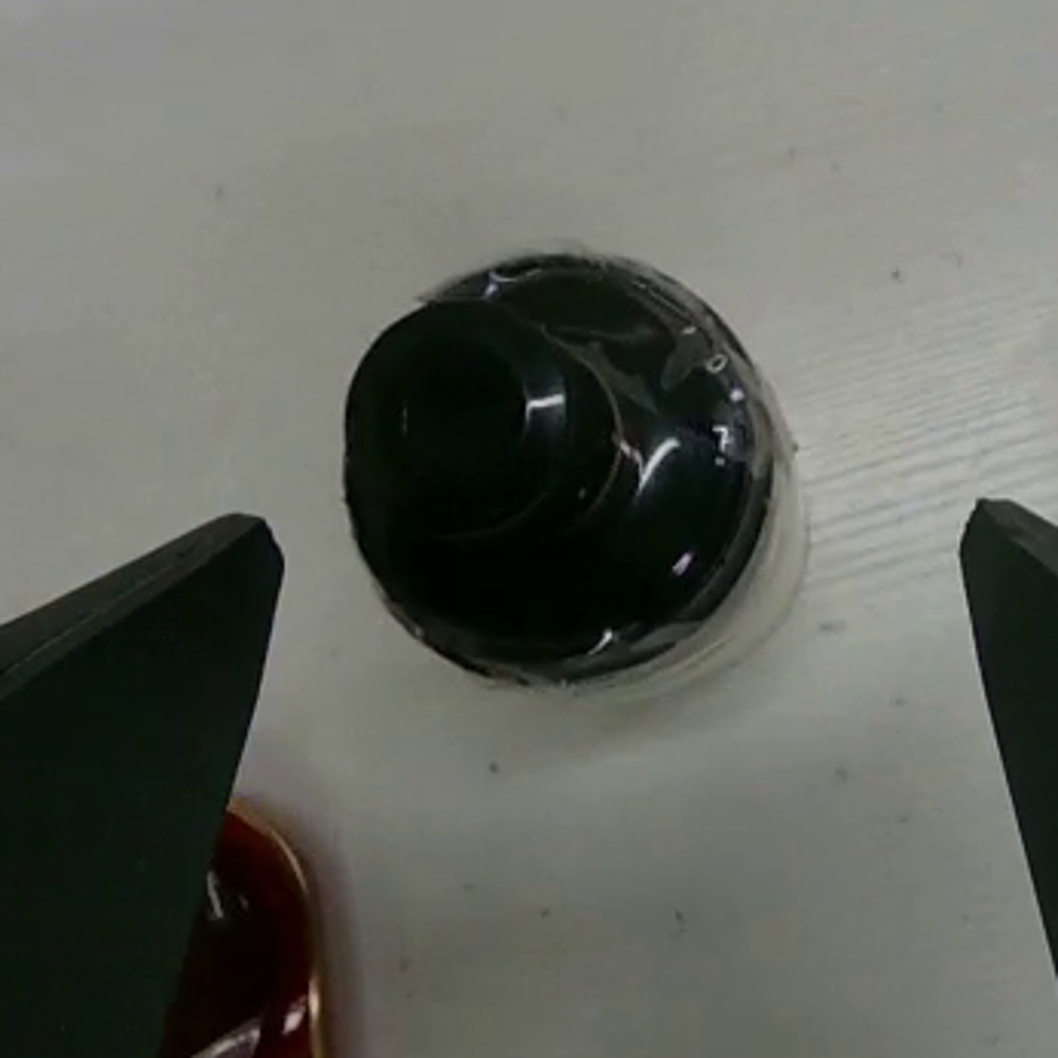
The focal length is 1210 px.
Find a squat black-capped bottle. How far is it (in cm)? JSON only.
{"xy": [545, 457], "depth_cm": 12.2}
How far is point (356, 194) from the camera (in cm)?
28.8
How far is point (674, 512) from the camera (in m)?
0.148
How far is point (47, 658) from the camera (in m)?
0.096
